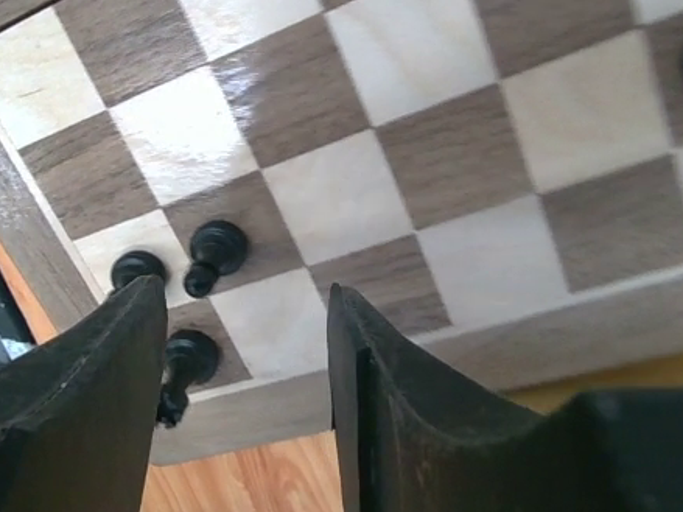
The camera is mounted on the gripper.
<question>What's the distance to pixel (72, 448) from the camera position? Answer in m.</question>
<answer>0.08 m or so.</answer>
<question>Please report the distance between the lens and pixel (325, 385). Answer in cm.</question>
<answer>The camera is 20 cm from pixel (325, 385).</answer>
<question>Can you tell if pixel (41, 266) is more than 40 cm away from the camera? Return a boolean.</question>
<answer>false</answer>
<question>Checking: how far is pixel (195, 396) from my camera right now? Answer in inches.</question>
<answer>8 in, roughly.</answer>
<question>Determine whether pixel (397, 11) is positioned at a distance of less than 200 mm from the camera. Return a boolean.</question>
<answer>true</answer>
